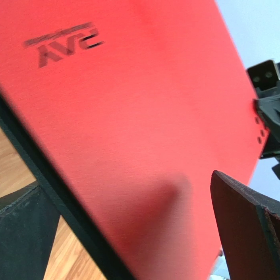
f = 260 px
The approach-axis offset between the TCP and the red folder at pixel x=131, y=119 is 0.7 centimeters.
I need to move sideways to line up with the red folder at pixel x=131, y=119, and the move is 0.3 centimeters to the left.
